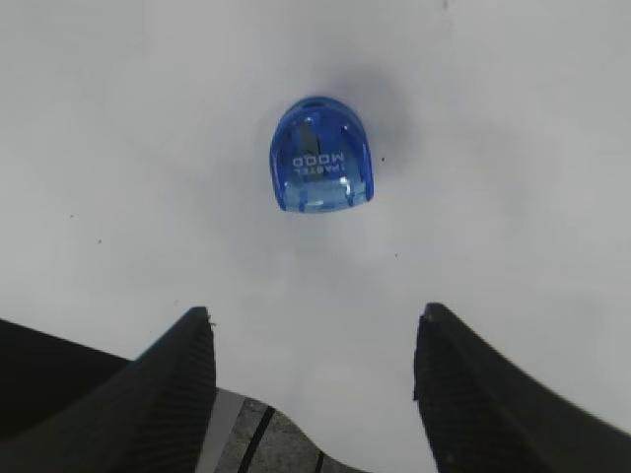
<question>Tell me the width of the blue pencil sharpener in the real world.</question>
<answer>About 3.5 cm</answer>
<question>What's the depth to the blue pencil sharpener?</question>
<answer>About 17.2 cm</answer>
